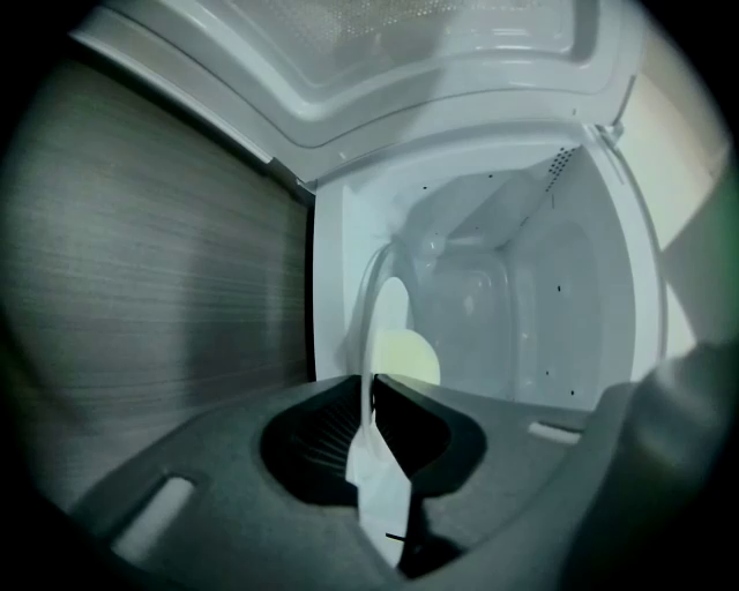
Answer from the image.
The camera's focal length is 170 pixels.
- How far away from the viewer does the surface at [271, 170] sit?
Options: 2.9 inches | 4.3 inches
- 4.3 inches
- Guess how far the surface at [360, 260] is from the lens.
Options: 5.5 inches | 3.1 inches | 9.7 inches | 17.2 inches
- 5.5 inches
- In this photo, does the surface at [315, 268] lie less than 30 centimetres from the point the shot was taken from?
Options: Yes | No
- Yes
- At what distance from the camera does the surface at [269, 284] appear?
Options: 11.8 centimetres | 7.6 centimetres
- 11.8 centimetres
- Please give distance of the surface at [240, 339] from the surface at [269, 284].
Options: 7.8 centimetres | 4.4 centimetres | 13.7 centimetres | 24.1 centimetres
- 4.4 centimetres
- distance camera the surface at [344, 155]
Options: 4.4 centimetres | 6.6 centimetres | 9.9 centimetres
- 9.9 centimetres
